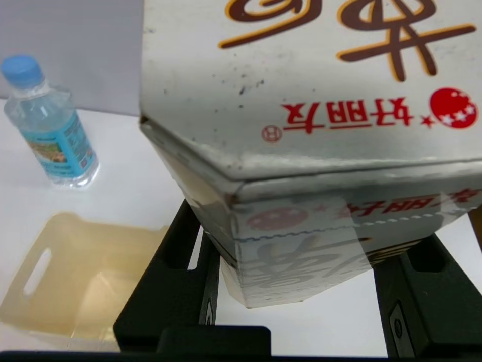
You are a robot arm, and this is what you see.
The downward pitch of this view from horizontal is 51°.
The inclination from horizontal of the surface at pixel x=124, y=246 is 89°.
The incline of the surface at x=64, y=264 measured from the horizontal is 87°.
